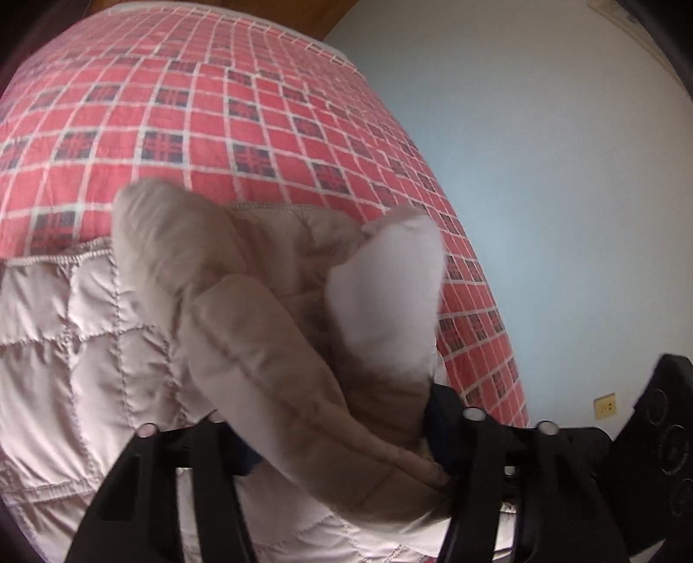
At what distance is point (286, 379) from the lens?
0.242ft

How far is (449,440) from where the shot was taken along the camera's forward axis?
0.230 ft

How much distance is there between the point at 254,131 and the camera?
267 mm

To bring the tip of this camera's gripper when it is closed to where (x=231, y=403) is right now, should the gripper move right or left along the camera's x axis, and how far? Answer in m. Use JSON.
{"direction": "left", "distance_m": 0.036}

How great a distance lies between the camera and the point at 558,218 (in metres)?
0.68

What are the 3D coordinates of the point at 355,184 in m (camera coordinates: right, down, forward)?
(0.012, -0.153, 0.349)

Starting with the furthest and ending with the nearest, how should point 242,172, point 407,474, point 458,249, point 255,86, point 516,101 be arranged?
point 516,101 → point 458,249 → point 255,86 → point 242,172 → point 407,474

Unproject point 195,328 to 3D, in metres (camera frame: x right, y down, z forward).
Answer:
(-0.053, 0.012, 0.082)

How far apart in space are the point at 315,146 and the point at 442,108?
102.9 cm

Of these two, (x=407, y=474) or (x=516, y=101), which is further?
(x=516, y=101)

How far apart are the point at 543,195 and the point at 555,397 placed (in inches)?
29.85

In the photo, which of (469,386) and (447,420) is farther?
(469,386)

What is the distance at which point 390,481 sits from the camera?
0.06 m

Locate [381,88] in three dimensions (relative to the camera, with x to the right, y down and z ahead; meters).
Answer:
(0.201, -1.202, 1.207)

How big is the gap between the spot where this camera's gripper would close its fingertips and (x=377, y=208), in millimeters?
277

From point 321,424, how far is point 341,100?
0.62m

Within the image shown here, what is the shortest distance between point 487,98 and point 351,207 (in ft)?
3.37

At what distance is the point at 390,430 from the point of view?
0.09 m

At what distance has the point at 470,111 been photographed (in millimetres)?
856

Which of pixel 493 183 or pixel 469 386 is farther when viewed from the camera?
pixel 493 183

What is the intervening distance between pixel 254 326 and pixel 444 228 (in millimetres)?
485

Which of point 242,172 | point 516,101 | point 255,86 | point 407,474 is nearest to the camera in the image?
point 407,474

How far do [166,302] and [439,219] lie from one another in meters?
0.51

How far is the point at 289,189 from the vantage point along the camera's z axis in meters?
0.27

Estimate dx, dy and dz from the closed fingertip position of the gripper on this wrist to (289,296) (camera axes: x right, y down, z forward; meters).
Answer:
(-0.035, -0.034, 0.029)

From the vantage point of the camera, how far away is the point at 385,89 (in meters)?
1.19

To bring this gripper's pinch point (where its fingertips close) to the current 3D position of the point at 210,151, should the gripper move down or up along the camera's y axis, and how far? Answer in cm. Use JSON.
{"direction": "up", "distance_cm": 18.0}
